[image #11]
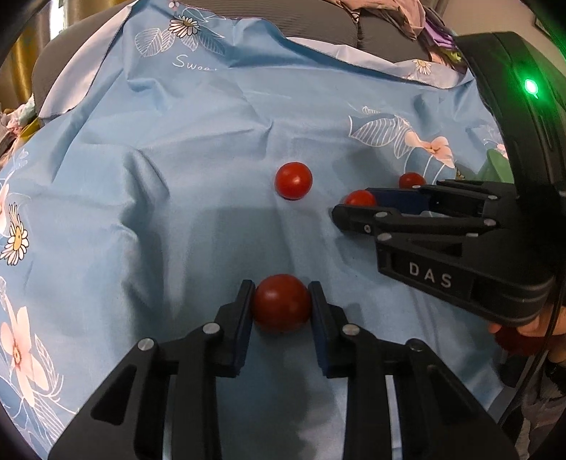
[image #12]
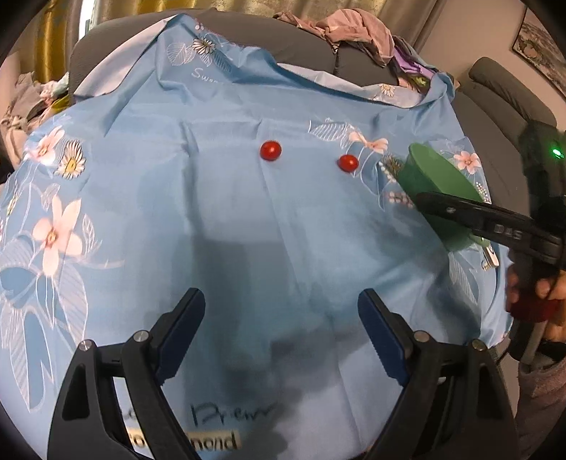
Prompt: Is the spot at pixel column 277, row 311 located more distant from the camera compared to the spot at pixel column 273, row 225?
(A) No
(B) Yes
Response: (A)

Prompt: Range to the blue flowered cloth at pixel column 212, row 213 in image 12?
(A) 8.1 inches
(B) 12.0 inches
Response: (A)

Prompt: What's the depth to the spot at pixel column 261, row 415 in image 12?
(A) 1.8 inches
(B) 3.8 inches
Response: (B)

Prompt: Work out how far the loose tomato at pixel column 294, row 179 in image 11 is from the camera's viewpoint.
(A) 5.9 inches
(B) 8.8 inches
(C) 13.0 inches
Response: (A)

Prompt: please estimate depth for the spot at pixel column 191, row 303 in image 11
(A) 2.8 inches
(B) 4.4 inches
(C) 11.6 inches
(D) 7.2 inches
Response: (B)

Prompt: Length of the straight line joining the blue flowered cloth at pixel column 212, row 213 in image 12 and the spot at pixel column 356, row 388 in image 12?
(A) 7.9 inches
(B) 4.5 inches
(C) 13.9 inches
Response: (A)

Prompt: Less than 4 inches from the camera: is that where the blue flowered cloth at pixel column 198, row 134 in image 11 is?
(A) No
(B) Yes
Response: (A)

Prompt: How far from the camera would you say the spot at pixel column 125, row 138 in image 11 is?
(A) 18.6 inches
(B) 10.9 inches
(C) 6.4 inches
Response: (C)

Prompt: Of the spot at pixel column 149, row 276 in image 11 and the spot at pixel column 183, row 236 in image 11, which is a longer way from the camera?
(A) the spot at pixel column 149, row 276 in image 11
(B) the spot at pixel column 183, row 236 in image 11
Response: (B)

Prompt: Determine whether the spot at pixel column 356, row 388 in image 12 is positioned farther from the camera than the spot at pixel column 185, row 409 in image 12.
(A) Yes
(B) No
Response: (A)

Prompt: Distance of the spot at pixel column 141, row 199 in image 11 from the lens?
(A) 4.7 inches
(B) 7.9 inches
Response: (A)

